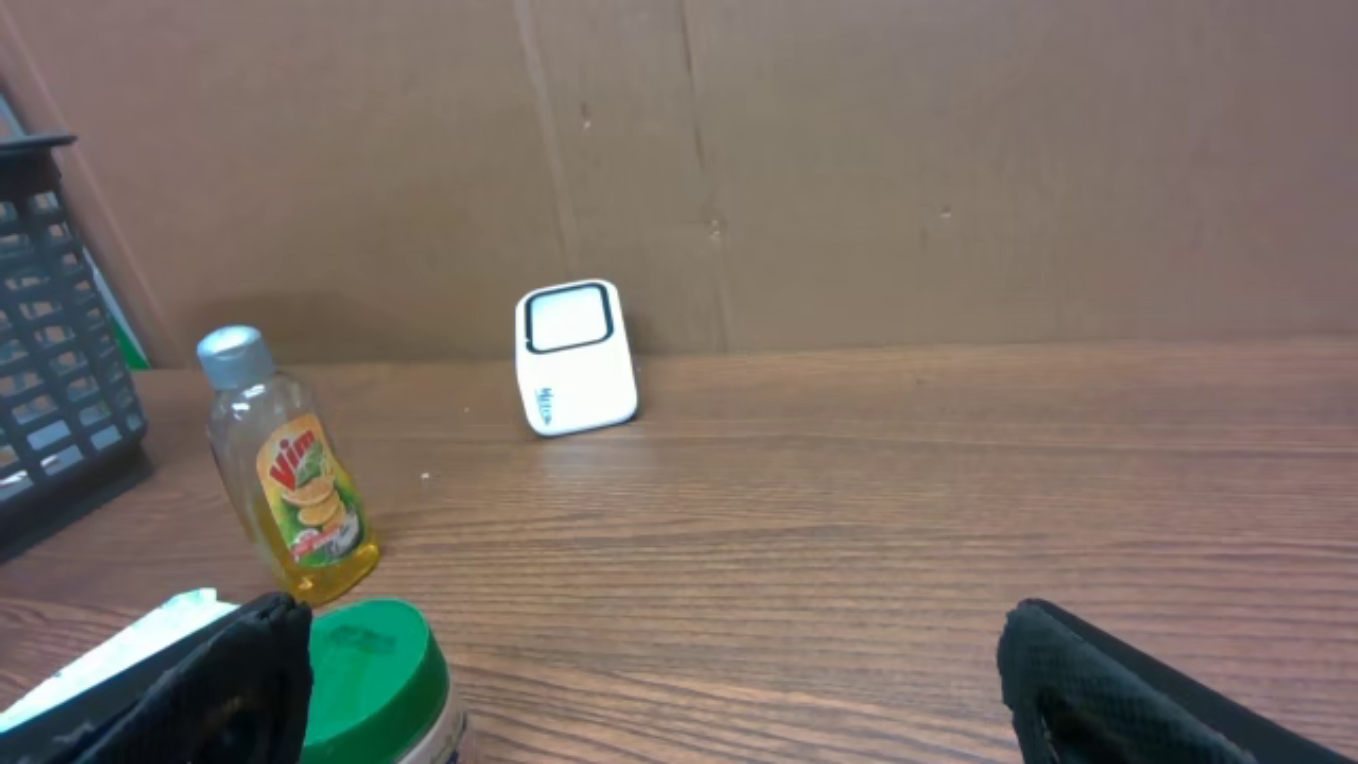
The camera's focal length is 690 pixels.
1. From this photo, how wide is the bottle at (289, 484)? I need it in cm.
6.4
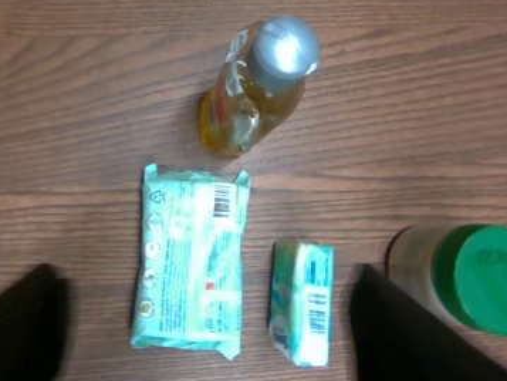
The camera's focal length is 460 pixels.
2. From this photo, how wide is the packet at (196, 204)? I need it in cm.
6.8
